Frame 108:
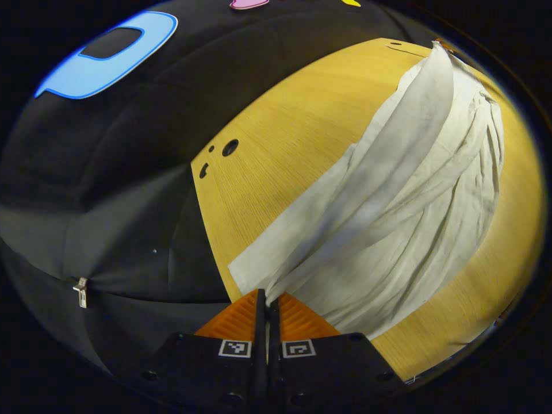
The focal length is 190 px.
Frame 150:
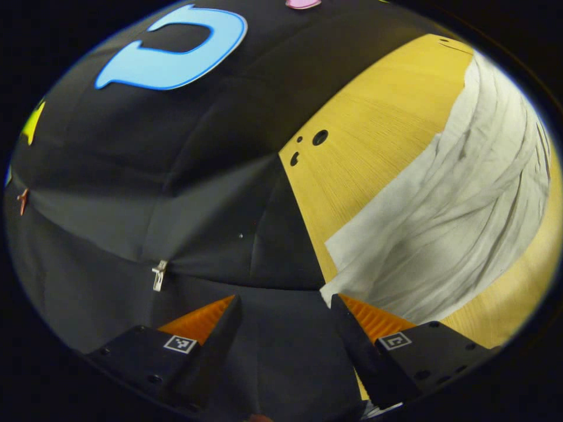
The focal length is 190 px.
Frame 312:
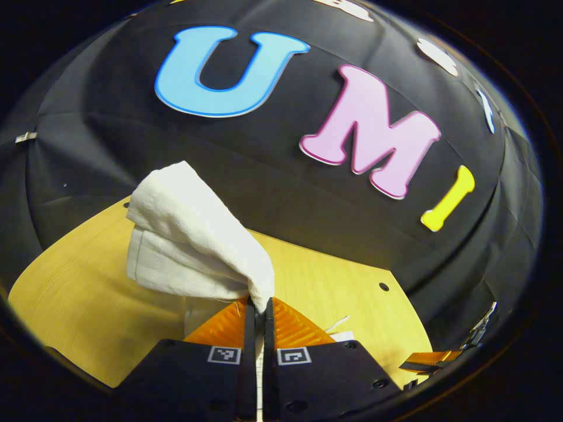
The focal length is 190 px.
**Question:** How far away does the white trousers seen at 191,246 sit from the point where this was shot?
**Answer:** I'd estimate 4.5 inches.

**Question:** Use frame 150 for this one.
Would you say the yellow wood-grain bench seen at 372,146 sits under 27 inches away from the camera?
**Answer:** Yep

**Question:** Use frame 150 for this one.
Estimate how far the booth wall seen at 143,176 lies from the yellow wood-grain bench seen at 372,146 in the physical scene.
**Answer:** Looks like 20.9 inches.

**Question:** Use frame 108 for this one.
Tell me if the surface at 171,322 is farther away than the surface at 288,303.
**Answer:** Yep

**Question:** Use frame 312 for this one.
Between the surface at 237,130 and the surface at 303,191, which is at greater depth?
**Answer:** The surface at 303,191 is farther.

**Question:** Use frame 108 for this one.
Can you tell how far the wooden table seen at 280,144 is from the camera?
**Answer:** It's roughly 12.3 inches from the lens.

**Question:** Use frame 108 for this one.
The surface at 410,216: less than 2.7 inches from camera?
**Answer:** Nope

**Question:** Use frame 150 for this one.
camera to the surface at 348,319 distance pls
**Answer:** The camera is 3.7 inches from the surface at 348,319.

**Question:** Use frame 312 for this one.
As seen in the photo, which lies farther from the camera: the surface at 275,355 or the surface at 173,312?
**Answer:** the surface at 173,312

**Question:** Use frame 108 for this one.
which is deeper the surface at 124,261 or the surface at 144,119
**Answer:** The surface at 124,261.

